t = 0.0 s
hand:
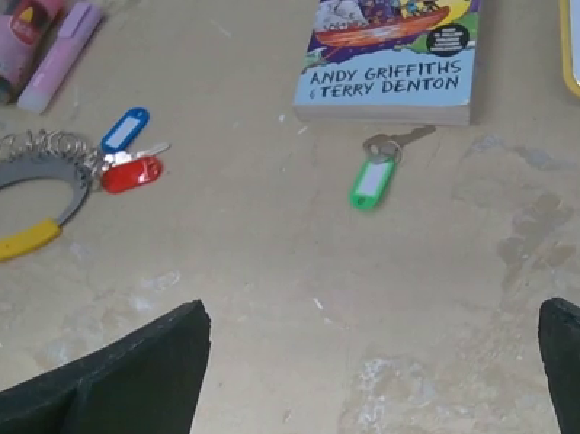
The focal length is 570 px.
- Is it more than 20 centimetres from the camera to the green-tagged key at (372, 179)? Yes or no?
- Yes
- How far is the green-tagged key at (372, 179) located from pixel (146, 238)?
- 17.3 centimetres
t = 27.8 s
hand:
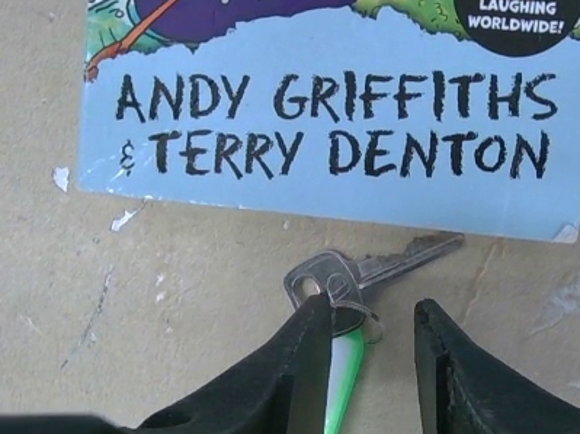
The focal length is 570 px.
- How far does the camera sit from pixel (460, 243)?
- 15.9 centimetres
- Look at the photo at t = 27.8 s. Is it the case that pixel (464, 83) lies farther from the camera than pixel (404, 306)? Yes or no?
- No
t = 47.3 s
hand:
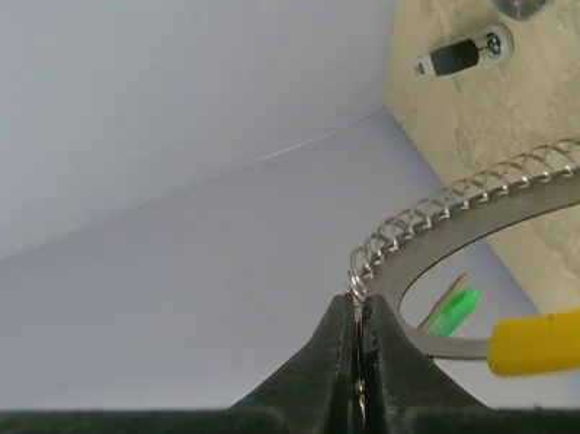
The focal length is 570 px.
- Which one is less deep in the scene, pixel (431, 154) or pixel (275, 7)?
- Pixel (275, 7)
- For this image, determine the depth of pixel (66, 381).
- 72.1 centimetres
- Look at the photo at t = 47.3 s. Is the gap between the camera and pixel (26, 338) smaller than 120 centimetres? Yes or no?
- Yes
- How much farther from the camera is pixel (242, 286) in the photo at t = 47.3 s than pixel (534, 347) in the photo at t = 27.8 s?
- 61.8 centimetres
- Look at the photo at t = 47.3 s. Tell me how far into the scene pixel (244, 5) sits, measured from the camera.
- 64.7 centimetres
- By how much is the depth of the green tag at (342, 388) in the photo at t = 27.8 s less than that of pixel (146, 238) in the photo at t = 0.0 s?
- 27.5 centimetres
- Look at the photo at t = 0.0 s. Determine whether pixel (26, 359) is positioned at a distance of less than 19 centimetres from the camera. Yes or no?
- No
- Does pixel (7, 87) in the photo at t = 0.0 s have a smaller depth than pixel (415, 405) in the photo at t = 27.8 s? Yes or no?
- No
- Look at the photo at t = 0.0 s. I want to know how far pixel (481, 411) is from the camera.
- 31.3 centimetres
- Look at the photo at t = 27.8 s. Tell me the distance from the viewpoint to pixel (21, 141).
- 18.1 centimetres
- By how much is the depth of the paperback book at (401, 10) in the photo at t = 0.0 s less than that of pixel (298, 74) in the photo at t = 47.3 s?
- 32.7 centimetres
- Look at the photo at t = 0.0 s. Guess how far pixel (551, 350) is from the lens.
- 12.9 centimetres
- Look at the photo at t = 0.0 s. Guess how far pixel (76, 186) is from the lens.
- 47.9 centimetres
